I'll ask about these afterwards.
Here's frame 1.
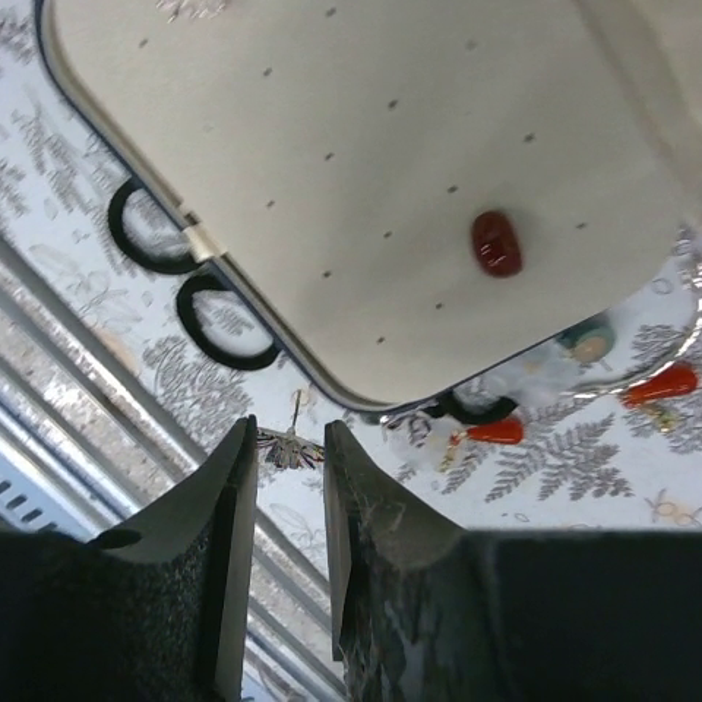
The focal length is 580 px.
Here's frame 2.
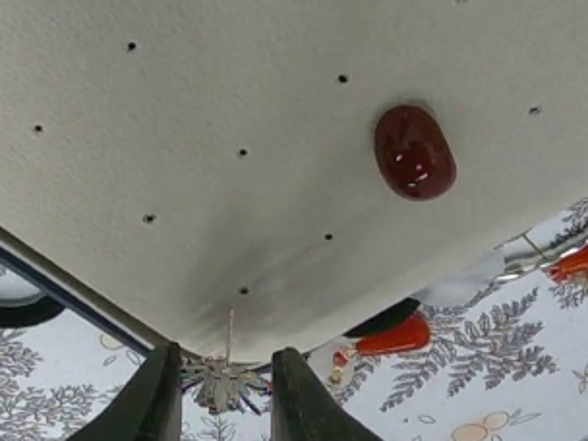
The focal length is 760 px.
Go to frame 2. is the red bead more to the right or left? right
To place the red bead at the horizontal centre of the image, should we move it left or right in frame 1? left
